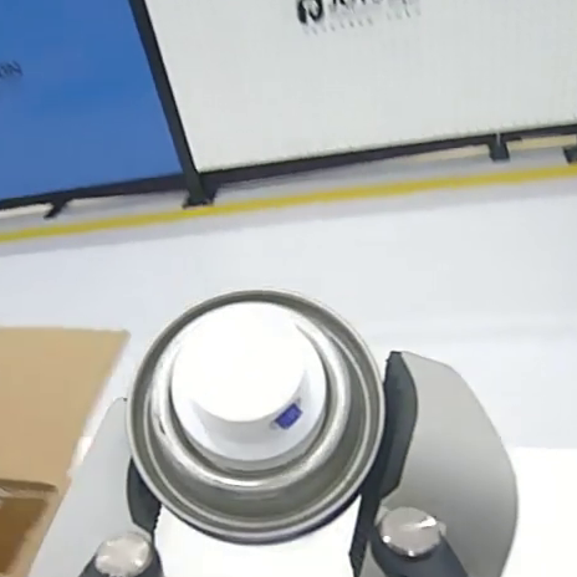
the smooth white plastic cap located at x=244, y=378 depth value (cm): 9.1
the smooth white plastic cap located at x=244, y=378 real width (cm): 2.4
